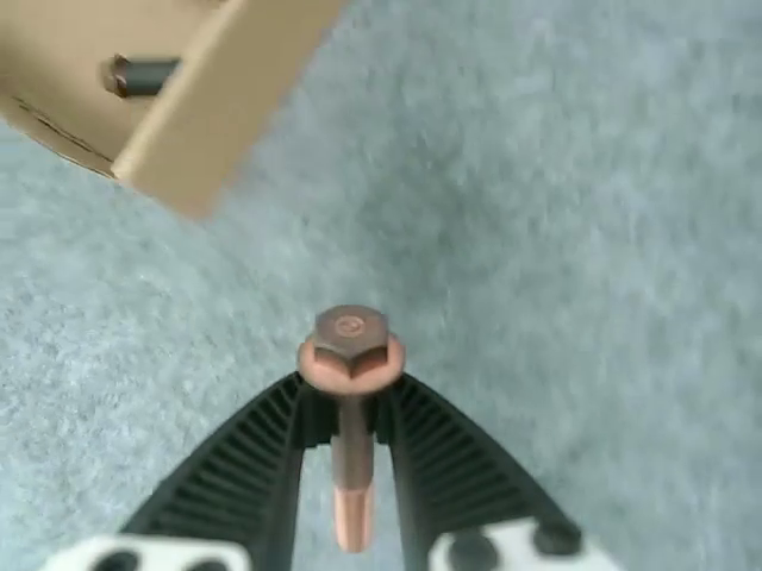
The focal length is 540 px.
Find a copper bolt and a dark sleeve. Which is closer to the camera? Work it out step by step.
Copper bolt: at (350, 357), depth: about 11.2 cm
Dark sleeve: at (141, 76), depth: about 26.5 cm
Comparison: 11.2 < 26.5
Closer to the camera: copper bolt
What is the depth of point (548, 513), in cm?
7.9
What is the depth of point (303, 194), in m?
0.264
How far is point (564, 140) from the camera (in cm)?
24.9
